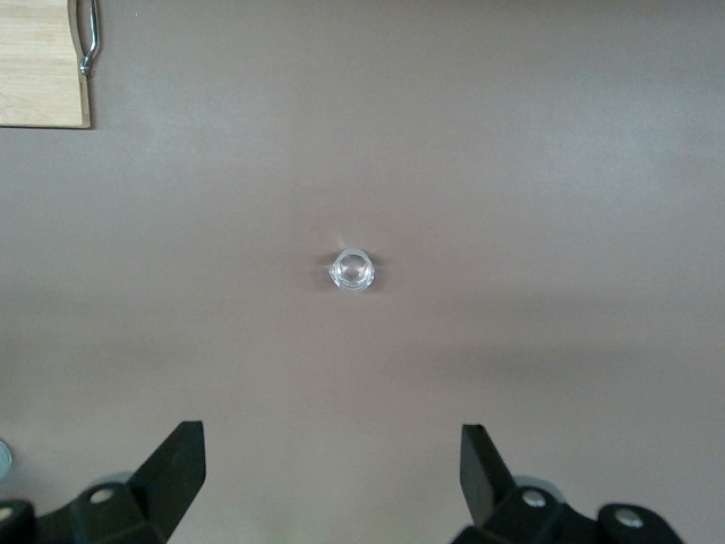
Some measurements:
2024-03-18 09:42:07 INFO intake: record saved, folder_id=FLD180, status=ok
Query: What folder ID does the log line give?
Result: The folder ID is FLD180.
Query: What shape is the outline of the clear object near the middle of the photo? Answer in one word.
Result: Round
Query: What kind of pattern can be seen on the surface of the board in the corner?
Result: It has a light wood grain with fine streaks.
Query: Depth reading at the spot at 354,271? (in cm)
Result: 57.4 centimetres
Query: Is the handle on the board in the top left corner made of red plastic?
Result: No, the handle is shiny, silver-coloured metal.
